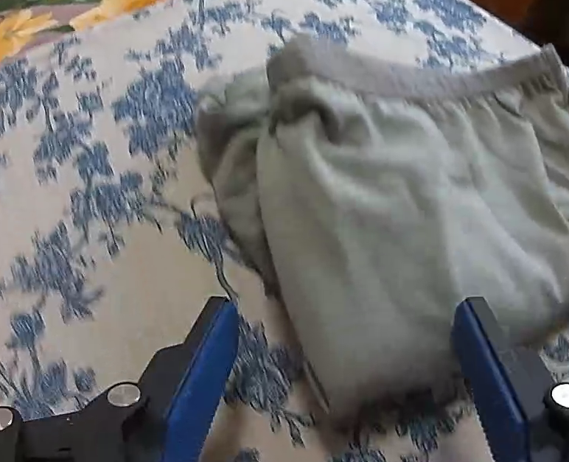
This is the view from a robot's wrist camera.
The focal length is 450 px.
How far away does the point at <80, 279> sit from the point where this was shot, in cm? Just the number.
15.6
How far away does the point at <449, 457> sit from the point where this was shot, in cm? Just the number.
12.4
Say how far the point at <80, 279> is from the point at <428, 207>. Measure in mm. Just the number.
124
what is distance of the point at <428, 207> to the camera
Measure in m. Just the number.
0.134
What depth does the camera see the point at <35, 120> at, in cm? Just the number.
20.1
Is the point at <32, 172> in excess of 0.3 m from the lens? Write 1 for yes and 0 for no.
0
